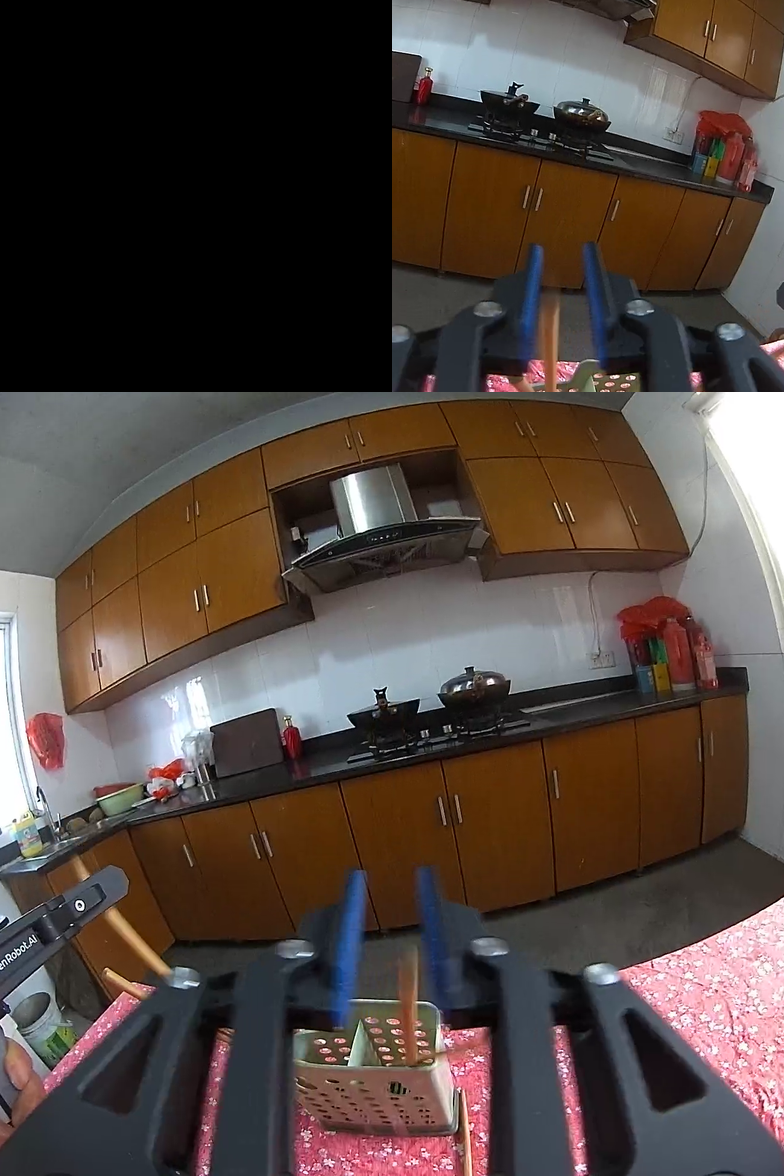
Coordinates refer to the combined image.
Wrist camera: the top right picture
Say which is nearer to the lens: the surface at (728, 171) or the surface at (646, 9). -> surface at (646, 9)
what depth is the surface at (599, 30) at
Use meters. No need to be exact. Number only. -> 1.7
What distance separates the surface at (738, 296) from the camera, in meters? No need to be exact. Number only. -> 1.9
Can you tell how far the surface at (470, 171) is from the camera, in meters? No need to be exact. Number only. -> 1.2
What's the camera depth reading for the surface at (768, 248), in meters? No need to be exact. Number only. -> 1.8
What's the distance from my viewpoint to the surface at (699, 195), in meters? No need to be exact. Number only. -> 1.6
What is the Euclidean distance between the surface at (599, 30) and the surface at (646, 9), in meters? No need to be exact. Number only. -> 0.4
Estimate the distance that separates the surface at (728, 171) and the surface at (699, 195). Use meters. No need to be exact. Number only. -> 0.5
